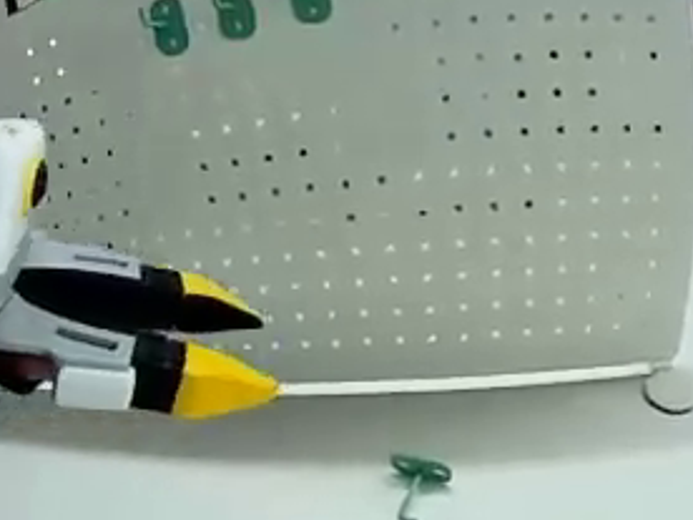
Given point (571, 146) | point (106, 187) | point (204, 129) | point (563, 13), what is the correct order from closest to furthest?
point (563, 13)
point (571, 146)
point (204, 129)
point (106, 187)

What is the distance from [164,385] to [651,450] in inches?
13.03

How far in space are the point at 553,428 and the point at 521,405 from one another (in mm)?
38

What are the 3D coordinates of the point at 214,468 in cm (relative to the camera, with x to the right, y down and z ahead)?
(-9.6, 15.7, 37.0)

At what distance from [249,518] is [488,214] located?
0.873 feet

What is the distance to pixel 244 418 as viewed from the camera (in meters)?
0.42

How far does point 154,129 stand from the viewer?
1.223ft

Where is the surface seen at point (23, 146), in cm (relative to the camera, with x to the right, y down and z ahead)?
(-11.8, -4.5, 16.9)

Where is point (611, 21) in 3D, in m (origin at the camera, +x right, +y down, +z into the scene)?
(0.185, -0.162, 0.304)

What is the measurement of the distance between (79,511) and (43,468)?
0.08m

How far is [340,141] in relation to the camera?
1.190 ft

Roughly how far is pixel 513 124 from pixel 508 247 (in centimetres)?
8.9

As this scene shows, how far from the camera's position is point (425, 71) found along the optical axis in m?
0.34

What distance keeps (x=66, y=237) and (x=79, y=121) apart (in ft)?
0.35

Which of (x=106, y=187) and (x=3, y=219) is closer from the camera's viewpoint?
(x=3, y=219)

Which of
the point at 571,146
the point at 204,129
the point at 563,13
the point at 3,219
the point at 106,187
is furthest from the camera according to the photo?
the point at 106,187

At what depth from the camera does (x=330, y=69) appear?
343 millimetres

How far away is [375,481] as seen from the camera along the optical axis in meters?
0.34

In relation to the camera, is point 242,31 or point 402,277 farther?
point 402,277

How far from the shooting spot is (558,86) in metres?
0.33

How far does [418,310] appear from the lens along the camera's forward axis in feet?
1.33

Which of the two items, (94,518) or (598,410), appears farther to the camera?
(598,410)

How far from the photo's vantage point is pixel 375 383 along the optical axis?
0.44 metres
